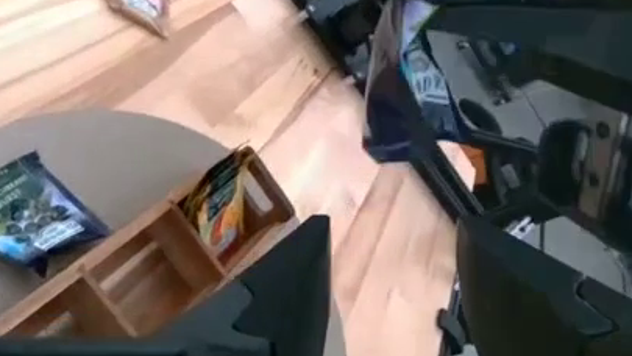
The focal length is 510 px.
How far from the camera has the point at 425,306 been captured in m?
0.635

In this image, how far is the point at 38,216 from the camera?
334mm

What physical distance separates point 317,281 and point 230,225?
0.329 metres

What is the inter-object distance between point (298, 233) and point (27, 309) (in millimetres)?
231

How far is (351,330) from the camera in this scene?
51.8 centimetres

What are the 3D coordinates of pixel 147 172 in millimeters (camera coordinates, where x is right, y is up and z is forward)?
(-132, 5, 409)

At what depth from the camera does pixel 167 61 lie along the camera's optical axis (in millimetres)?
469

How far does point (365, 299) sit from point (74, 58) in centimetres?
36.3

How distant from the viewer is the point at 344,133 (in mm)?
642

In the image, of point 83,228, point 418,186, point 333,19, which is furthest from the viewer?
point 418,186

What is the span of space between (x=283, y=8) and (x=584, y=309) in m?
0.630

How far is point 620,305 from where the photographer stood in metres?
0.063

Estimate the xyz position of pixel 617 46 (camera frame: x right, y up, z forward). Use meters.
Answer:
(0.083, 0.036, 0.131)

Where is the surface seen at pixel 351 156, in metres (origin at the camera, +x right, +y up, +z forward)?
(0.046, 0.027, 0.634)

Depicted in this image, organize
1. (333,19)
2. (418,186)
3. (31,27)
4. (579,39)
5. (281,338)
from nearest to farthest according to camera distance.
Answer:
(281,338), (579,39), (31,27), (333,19), (418,186)

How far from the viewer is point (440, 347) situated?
62.5 centimetres

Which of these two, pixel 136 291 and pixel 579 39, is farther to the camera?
pixel 136 291

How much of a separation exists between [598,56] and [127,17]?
0.417 metres

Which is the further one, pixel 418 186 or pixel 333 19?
pixel 418 186

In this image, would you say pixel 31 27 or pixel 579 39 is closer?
pixel 579 39

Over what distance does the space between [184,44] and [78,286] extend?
27.1 cm

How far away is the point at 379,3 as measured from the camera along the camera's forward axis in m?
0.638

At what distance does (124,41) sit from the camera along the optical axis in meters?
0.440
